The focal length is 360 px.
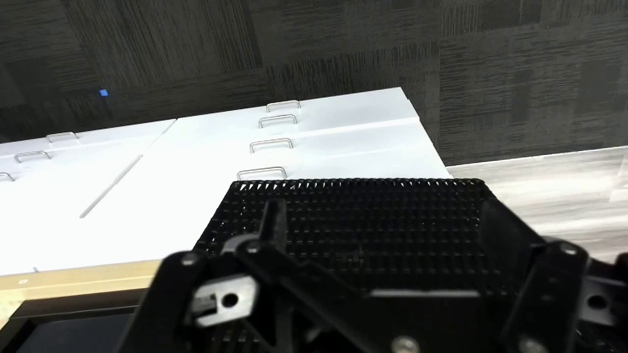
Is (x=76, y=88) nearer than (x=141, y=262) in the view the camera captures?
No

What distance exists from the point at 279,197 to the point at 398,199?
14.2cm

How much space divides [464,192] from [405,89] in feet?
3.159

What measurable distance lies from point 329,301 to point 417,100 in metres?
1.331

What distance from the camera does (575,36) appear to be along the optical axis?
1.199 meters

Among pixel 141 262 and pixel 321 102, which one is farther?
pixel 321 102

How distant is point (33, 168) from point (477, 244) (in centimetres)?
121.6

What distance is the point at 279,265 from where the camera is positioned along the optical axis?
0.349 ft

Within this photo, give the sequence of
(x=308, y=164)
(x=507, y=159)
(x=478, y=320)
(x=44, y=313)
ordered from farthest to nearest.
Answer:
(x=507, y=159), (x=308, y=164), (x=44, y=313), (x=478, y=320)

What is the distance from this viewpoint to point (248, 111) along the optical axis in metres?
1.252

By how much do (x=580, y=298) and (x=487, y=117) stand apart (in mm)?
1424

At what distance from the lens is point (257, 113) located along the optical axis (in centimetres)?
120.5

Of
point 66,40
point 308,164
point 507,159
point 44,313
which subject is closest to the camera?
point 44,313

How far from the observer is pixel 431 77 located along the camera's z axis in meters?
1.277

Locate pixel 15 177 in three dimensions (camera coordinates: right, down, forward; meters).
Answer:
(-0.840, -0.001, 1.009)

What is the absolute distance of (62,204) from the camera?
2.725 ft

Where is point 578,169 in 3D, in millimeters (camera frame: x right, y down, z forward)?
(1074, -35, 1474)

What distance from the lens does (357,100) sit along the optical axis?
116.6cm

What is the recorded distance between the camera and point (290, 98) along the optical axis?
1.321 metres

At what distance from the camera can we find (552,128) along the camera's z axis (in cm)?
138.1

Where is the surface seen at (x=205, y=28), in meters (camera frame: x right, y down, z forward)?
(-0.364, -0.495, 1.193)

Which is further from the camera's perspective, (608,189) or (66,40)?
(608,189)

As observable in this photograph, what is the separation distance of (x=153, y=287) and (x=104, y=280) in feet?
1.995
